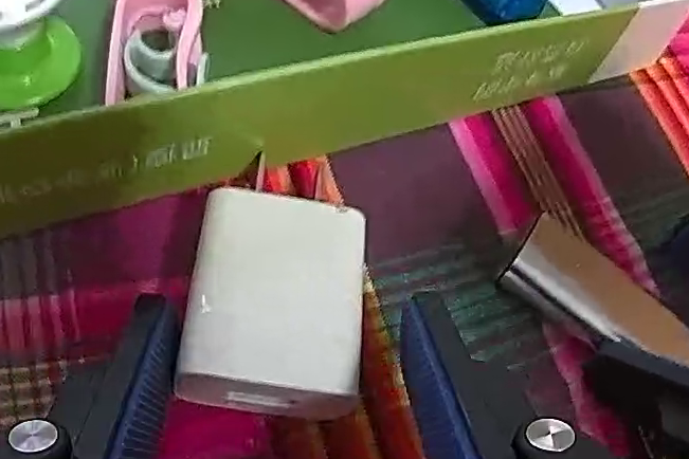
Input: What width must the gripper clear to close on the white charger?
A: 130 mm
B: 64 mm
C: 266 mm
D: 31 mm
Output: D
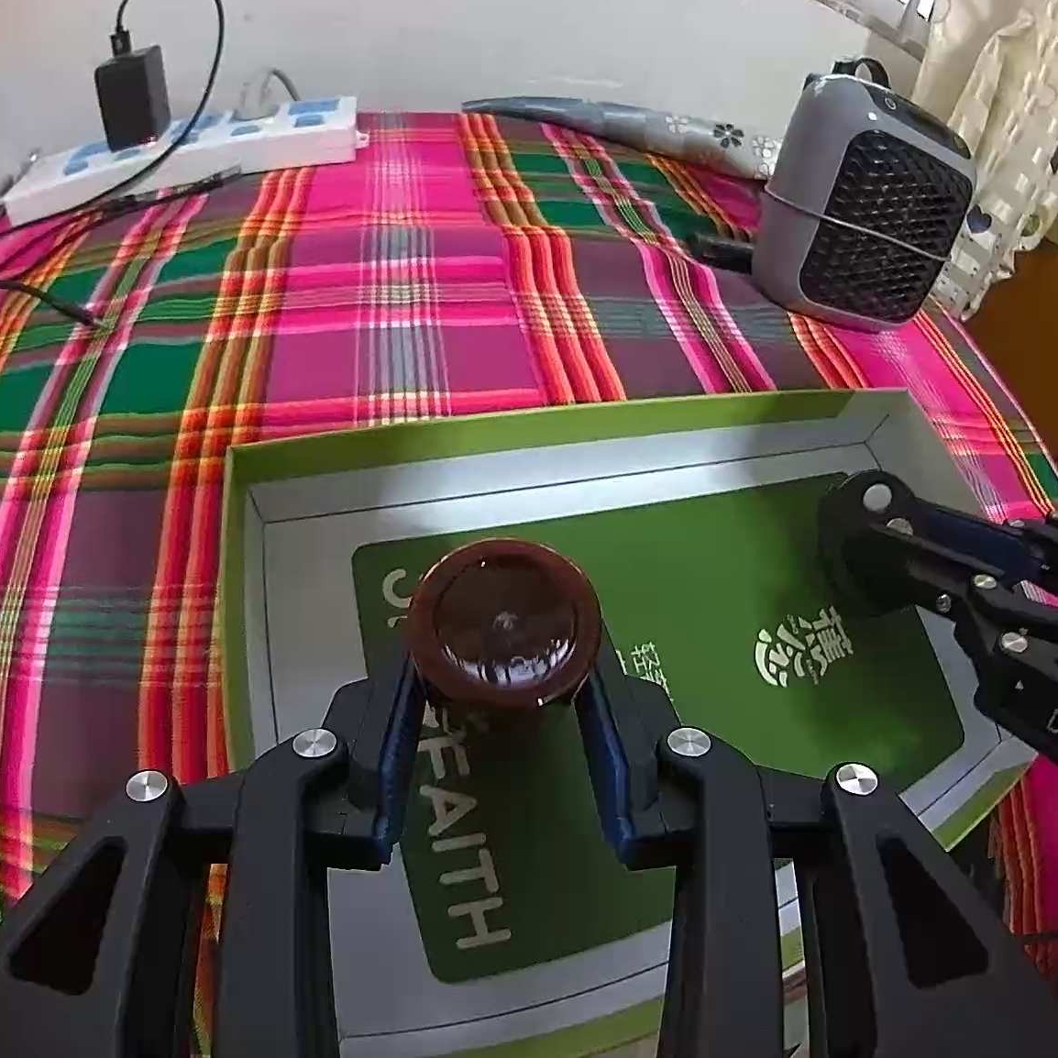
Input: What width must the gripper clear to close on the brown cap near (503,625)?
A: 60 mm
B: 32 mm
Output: B
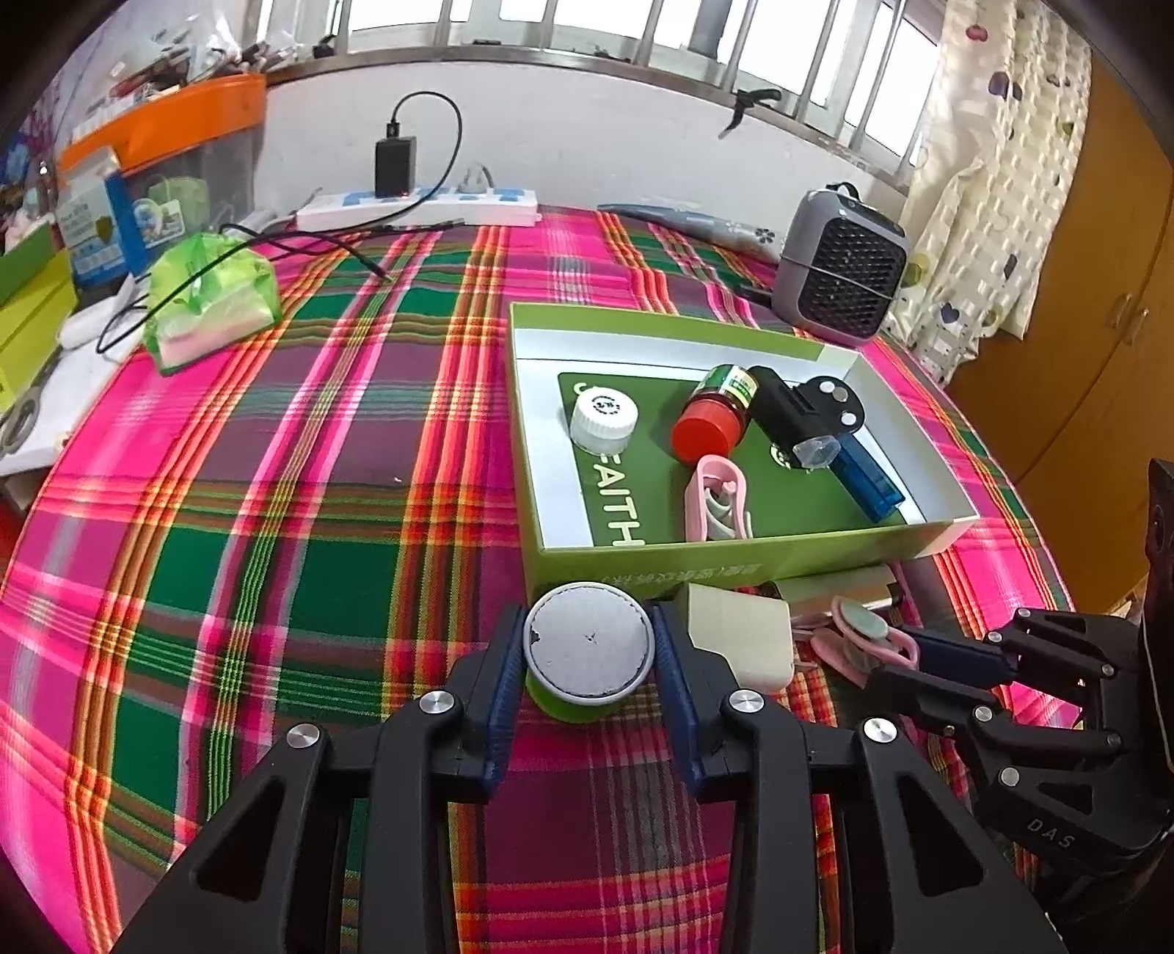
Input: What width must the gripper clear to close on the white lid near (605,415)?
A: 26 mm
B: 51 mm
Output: A
